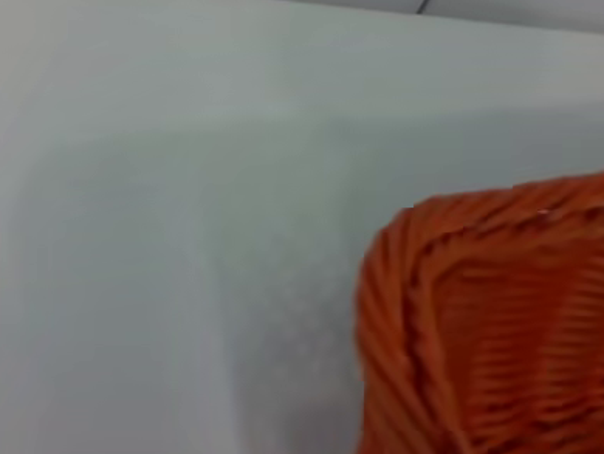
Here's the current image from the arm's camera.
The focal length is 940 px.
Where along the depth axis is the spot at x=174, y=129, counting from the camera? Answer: 310 millimeters.
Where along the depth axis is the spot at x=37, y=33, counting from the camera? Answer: 313 millimeters.
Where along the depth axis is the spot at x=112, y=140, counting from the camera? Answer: 298 millimeters.
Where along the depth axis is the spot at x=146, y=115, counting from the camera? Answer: 309 millimeters.
